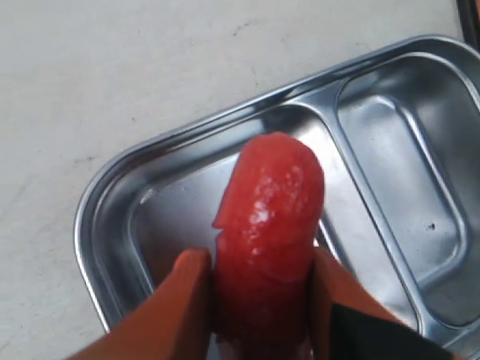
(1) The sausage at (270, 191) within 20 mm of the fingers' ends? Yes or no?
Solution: No
